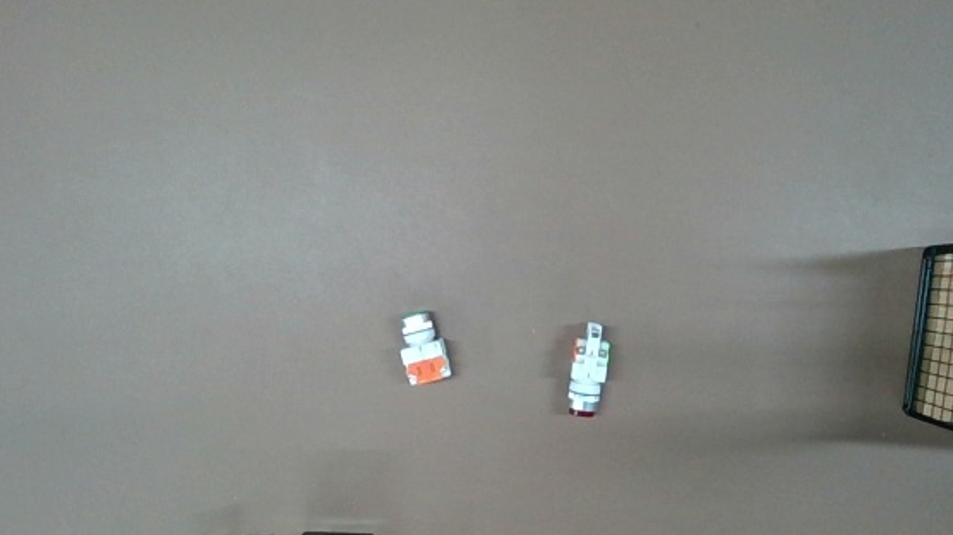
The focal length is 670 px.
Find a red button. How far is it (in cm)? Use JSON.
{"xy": [590, 369], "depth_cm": 58.0}
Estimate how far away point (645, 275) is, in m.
0.61
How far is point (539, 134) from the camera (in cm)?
60.1
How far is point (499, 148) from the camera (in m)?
0.60
